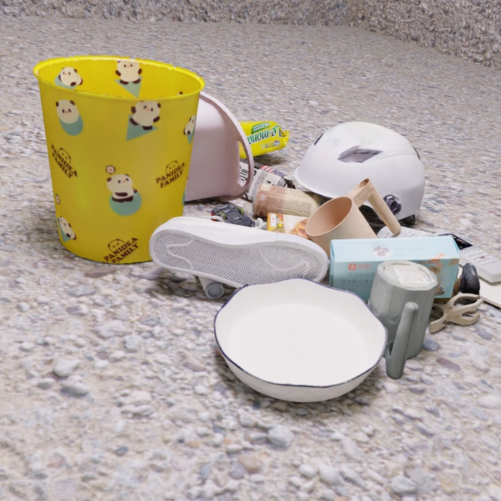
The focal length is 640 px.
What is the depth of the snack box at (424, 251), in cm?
88.3
